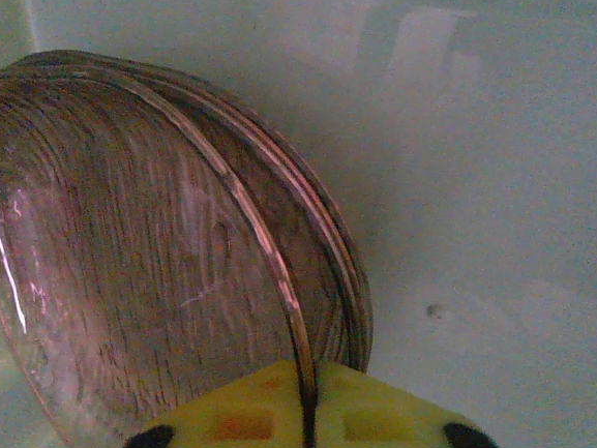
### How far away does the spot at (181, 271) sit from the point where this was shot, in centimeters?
12.0 centimeters

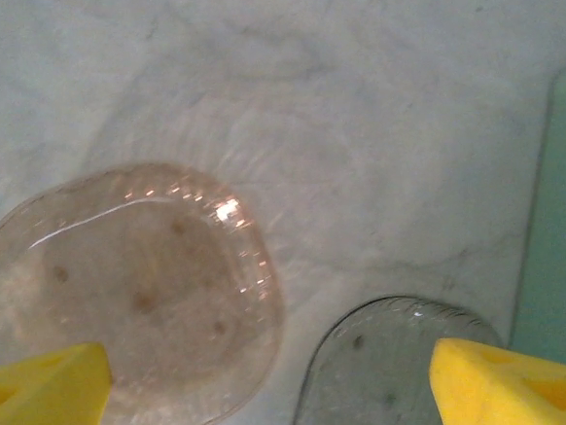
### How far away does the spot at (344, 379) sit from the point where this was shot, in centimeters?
24.0 centimeters

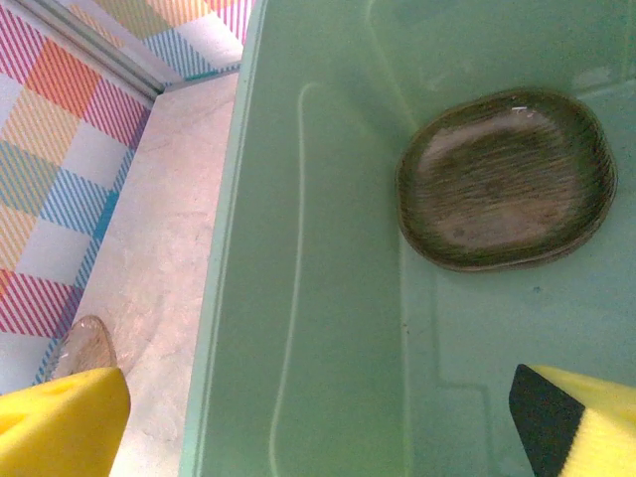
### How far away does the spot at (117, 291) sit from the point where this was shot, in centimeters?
54.6 centimeters

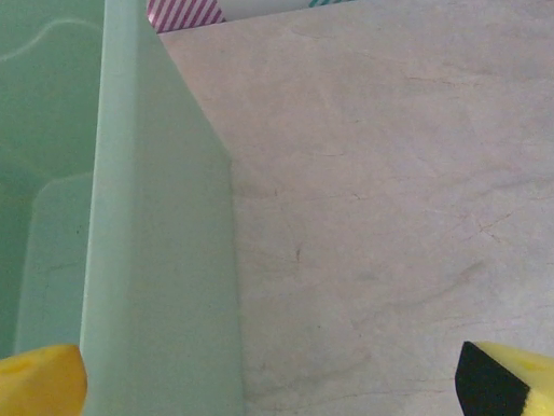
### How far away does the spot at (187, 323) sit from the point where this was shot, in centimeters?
19.7 centimeters

